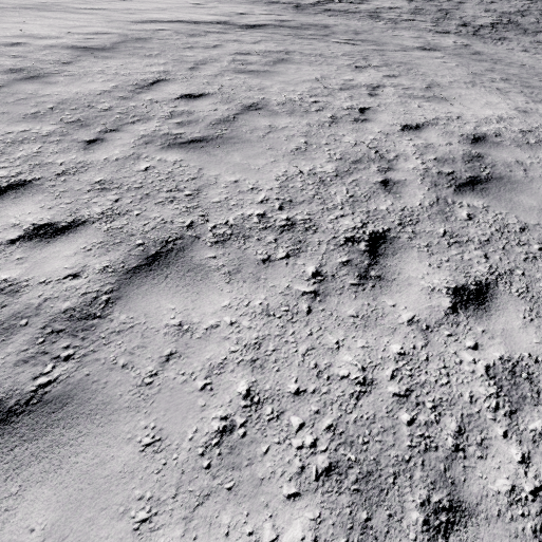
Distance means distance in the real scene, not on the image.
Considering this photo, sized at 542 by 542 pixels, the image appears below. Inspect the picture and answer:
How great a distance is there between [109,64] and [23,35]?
10.9 feet

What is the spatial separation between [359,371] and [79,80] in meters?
7.31

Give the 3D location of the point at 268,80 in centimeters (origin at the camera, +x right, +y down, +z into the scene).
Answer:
(-2, -427, 754)

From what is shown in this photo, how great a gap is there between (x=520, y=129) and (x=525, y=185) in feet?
8.54

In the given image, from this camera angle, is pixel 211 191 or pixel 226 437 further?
pixel 211 191

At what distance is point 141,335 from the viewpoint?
8.56 ft

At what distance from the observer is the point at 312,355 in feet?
8.40

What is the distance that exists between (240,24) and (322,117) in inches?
407

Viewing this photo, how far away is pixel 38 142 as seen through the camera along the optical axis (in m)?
4.80

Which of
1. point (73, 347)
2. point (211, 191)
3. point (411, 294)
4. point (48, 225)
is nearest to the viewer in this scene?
point (73, 347)

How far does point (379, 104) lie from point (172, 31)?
7.88m

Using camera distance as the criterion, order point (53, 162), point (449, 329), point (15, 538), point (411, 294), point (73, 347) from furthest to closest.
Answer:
point (53, 162) → point (411, 294) → point (449, 329) → point (73, 347) → point (15, 538)

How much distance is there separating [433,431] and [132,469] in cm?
187

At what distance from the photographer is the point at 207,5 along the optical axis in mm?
16489

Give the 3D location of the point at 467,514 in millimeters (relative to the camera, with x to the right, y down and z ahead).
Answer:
(1119, 1377, 1868)

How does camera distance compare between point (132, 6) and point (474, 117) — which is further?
point (132, 6)

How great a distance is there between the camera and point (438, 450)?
2.11m

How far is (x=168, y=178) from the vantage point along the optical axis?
4.27 metres

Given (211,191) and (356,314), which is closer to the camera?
(356,314)

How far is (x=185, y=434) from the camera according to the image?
2.11 m

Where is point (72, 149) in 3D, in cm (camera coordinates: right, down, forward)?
(-264, -163, 469)

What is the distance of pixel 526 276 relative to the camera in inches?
133

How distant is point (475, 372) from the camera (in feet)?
8.29
